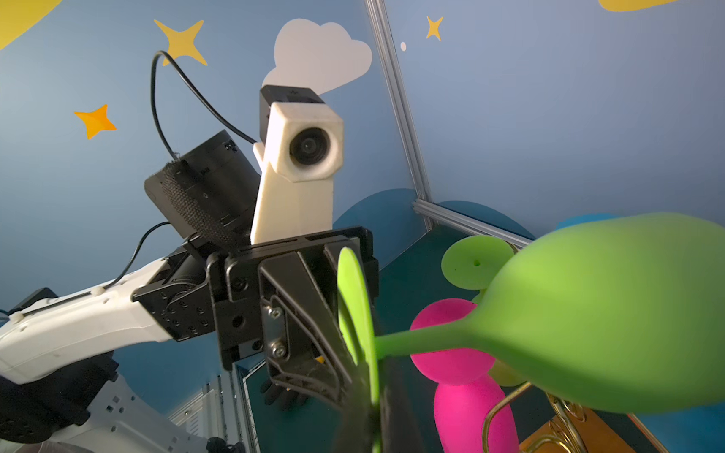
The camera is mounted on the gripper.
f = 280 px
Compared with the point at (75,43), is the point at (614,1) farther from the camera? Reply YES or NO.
NO
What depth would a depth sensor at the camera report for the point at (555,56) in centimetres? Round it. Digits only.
46
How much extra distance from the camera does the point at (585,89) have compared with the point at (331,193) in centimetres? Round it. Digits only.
26
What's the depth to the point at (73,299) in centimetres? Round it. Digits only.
30
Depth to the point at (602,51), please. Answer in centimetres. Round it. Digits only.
40
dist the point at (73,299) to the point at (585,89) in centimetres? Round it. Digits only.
72
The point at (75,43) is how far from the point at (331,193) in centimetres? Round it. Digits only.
65
